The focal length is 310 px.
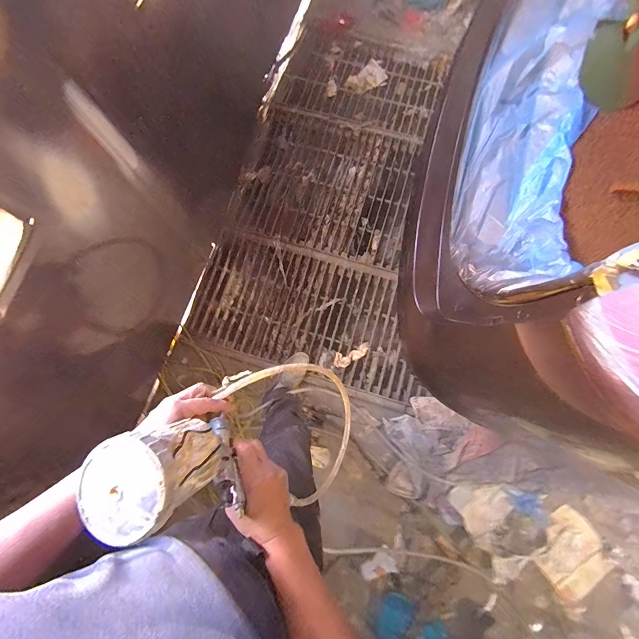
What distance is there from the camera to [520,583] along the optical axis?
1212 mm

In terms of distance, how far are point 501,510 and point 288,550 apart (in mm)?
1160

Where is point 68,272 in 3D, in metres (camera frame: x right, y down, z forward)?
(-0.637, -0.119, 0.779)

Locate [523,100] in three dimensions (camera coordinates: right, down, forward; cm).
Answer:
(56.2, -60.3, 84.6)

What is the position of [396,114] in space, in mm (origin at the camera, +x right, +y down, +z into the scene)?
(402, -1070, 1604)

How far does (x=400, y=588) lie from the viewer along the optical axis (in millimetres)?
1115

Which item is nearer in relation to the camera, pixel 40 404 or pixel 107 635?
pixel 107 635

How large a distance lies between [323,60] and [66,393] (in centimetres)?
190.1

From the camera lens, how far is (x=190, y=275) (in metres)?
1.42

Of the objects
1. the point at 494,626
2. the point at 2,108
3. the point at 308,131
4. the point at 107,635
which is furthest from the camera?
the point at 308,131

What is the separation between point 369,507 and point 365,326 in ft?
2.45

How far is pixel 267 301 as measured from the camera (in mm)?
1438

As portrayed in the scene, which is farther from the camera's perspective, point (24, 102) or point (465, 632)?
point (465, 632)

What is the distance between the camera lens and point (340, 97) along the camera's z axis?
5.249 ft

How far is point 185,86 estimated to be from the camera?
3.885ft

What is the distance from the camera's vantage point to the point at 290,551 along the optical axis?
0.43 m

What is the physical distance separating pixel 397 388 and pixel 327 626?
1006 mm

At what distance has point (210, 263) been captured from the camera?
1.46 m

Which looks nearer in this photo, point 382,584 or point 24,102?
point 24,102

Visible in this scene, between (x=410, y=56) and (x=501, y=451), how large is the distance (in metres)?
1.98

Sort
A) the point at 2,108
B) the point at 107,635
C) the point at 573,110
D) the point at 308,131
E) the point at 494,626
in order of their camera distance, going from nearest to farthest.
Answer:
the point at 107,635
the point at 2,108
the point at 573,110
the point at 494,626
the point at 308,131

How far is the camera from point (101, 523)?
0.958ft

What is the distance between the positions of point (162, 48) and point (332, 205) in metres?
0.84
